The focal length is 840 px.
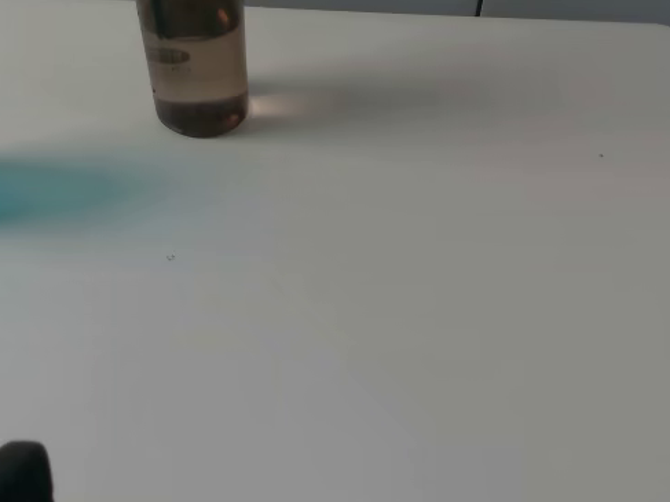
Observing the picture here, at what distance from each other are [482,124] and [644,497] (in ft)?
0.90

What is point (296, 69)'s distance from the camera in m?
0.61

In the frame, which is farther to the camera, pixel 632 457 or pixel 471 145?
pixel 471 145

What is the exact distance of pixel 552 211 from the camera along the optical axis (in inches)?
20.40

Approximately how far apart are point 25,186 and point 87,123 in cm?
6.6

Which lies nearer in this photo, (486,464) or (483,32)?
(486,464)

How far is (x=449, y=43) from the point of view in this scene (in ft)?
2.10

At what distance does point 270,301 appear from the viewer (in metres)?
0.46

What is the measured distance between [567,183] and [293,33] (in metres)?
0.24

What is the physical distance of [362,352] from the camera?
439mm

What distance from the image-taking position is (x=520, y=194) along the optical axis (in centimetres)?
52.8

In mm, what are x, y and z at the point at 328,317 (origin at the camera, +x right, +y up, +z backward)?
(-4, -36, -455)

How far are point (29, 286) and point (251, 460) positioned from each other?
0.531 feet

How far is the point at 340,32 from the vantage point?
2.118 feet

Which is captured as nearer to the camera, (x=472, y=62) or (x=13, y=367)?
(x=13, y=367)

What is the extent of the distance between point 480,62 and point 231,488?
379 mm

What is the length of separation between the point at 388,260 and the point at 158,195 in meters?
0.15

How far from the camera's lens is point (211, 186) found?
1.710 feet

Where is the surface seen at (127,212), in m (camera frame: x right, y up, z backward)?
(-0.123, 0.023, -0.502)

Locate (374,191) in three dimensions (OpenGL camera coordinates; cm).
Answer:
(2.5, 3.7, -52.5)

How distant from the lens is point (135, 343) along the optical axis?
0.44 m
